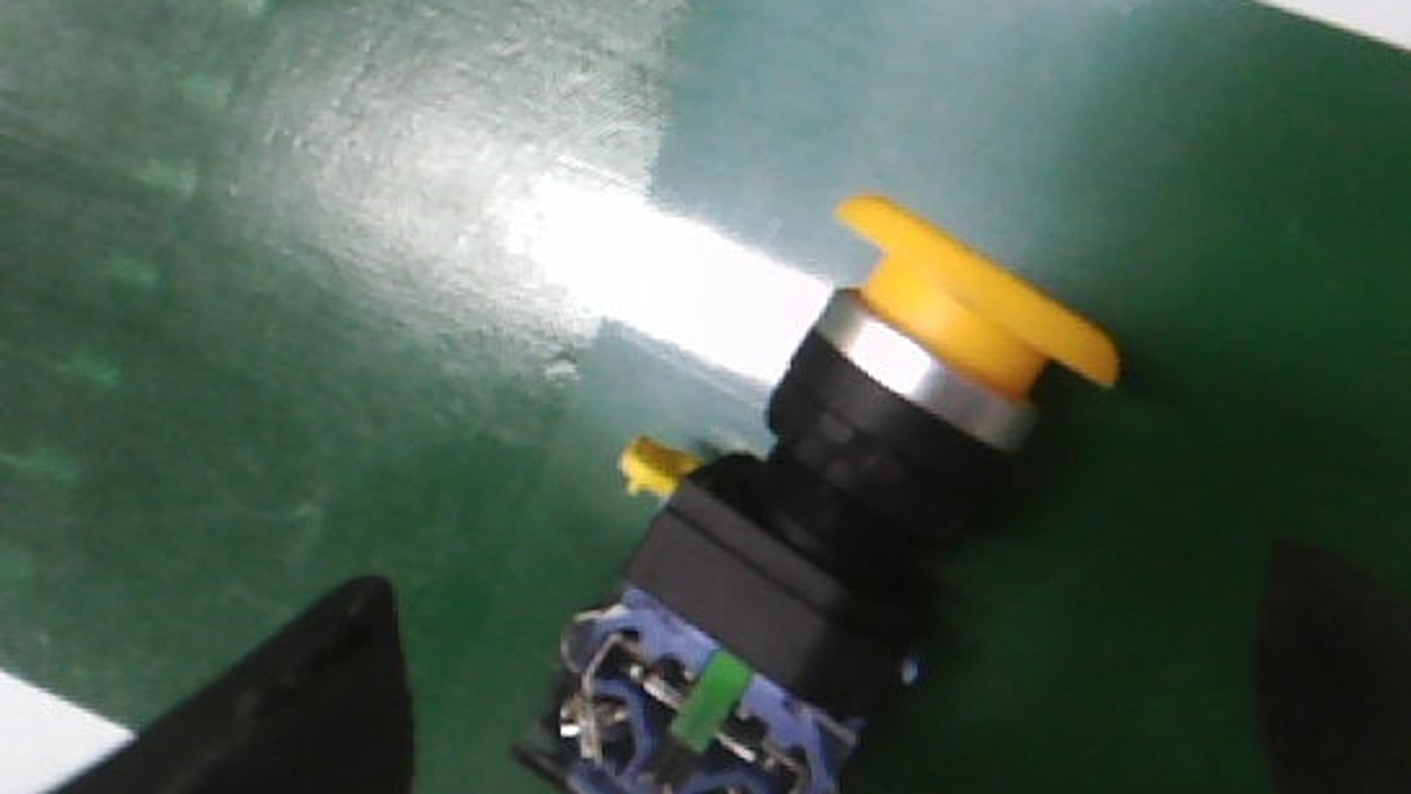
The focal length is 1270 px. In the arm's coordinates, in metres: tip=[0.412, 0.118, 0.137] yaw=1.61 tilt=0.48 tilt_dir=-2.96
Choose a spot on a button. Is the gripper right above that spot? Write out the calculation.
Button: at (828, 534)
Where the gripper would land: (866, 625)
Gap right in the picture: about -0.004 m
Gap up in the picture: about 0.010 m
Picture right, in the arm's axes = (cos(yaw), sin(yaw)) = (cos(1.61), sin(1.61)) = (-0.039, 0.999)
Picture up, in the arm's axes = (-sin(yaw), cos(yaw)) = (-0.999, -0.039)
Move = gap right * picture right + gap up * picture up = -0.004 * (-0.039, 0.999) + 0.010 * (-0.999, -0.039) = (-0.010, -0.004) m
New position = tip + move = (0.412, 0.118) + (-0.010, -0.004) = (0.402, 0.114) m
Distance to move = sqrt((-0.010)^2 + (-0.004)^2) = 0.011 m
Lined up (within 0.02 m)? 0.011 < 0.02, so yes
